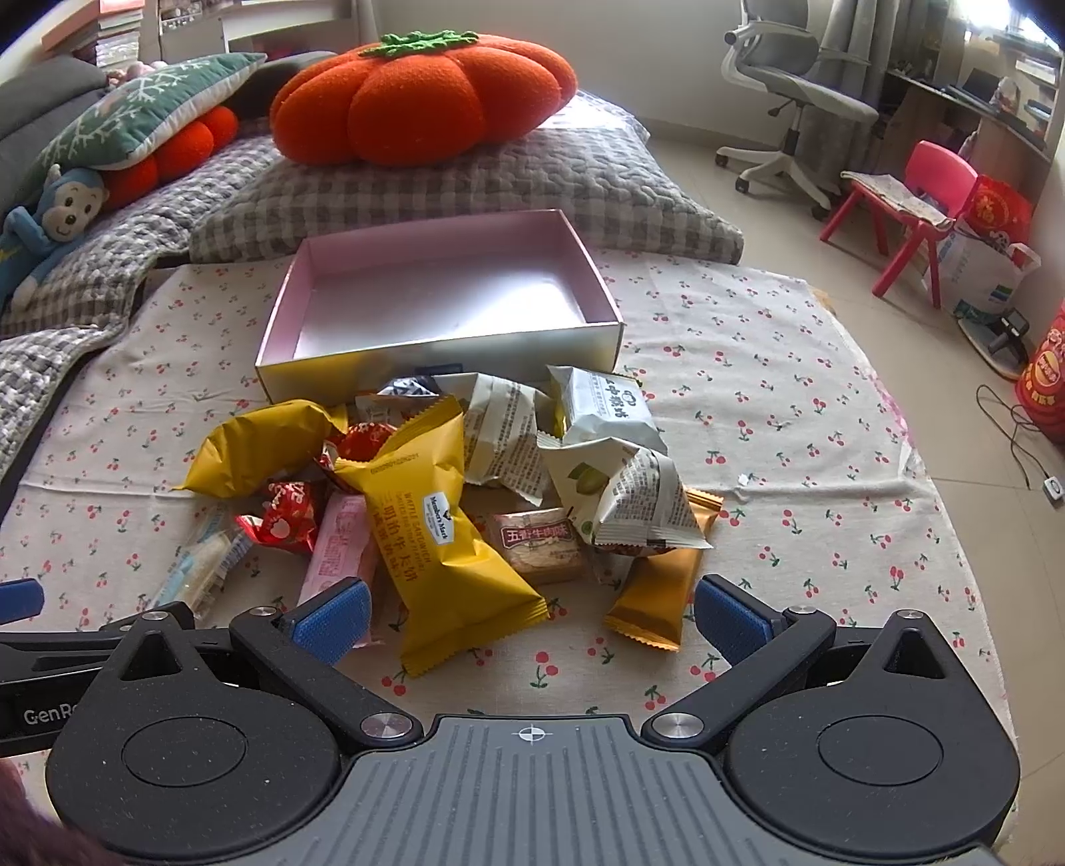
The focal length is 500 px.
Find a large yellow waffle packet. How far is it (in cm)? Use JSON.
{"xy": [443, 533], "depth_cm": 20.7}
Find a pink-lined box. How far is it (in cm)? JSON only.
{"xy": [440, 294], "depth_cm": 41.2}
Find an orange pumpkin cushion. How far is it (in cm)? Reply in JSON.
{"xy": [426, 94], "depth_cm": 37.1}
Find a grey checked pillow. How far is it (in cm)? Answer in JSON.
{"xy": [466, 194], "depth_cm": 45.3}
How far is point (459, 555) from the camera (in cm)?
21.1
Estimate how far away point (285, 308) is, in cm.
34.7
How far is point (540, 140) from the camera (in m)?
0.510
